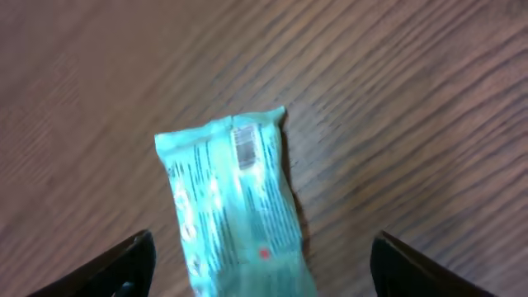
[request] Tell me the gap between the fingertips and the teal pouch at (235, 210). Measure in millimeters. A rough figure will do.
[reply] 57mm
